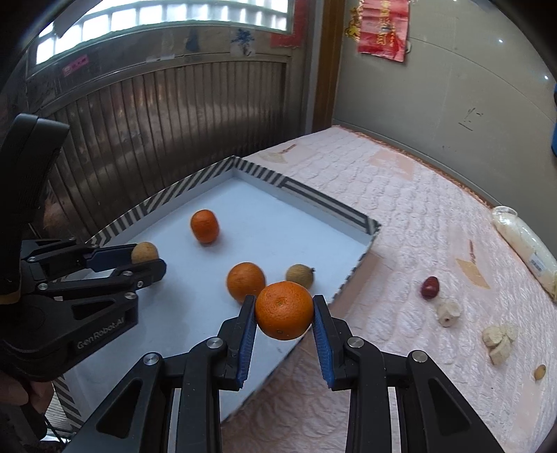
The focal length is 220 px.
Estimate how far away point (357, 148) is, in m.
0.441
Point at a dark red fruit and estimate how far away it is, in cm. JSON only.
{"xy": [430, 286], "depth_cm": 17.7}
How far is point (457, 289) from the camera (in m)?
0.190
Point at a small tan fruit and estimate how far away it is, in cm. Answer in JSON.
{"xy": [300, 274], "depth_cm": 17.3}
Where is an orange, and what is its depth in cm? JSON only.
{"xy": [285, 304], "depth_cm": 10.3}
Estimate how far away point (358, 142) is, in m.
0.473
